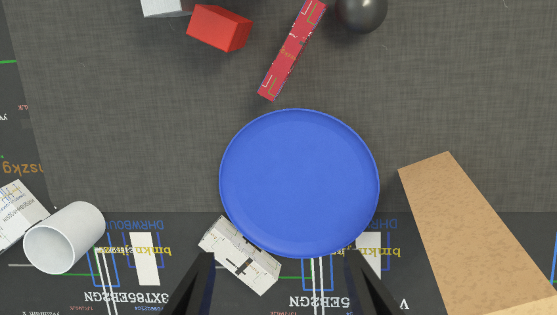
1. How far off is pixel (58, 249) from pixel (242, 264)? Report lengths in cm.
18.6cm
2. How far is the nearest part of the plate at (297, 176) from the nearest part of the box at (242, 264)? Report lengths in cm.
0.4cm
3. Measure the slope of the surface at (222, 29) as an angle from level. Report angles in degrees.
0°
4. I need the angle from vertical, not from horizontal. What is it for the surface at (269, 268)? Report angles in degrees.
0°
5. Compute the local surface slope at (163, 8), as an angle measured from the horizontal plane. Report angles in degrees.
0°
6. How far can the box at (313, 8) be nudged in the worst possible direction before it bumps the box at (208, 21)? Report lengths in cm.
3.2cm
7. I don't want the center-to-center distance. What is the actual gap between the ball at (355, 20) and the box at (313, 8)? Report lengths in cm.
0.5cm
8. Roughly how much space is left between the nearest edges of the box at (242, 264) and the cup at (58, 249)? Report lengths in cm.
10.5cm
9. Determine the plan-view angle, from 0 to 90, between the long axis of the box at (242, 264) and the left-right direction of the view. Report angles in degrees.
41°
